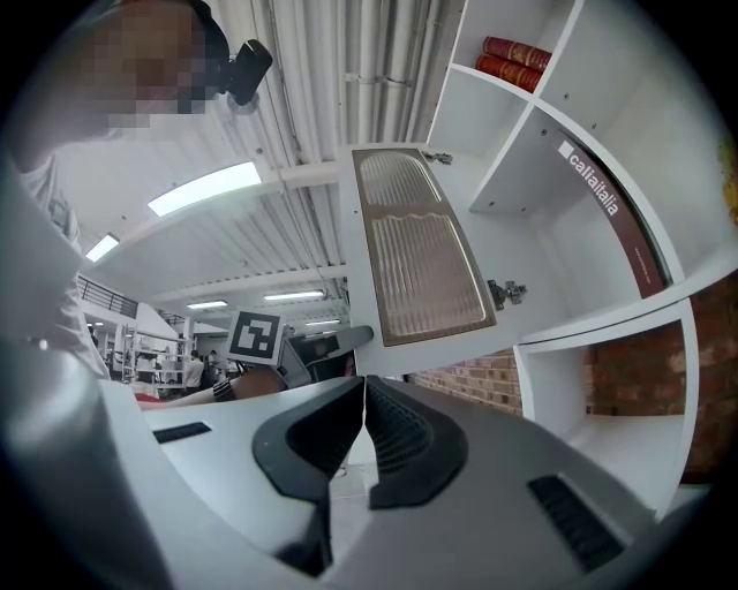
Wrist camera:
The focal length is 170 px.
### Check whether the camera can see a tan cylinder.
no

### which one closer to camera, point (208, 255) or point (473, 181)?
point (473, 181)

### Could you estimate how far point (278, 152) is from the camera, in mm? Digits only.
1157

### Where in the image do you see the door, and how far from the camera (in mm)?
(422, 252), 322 mm

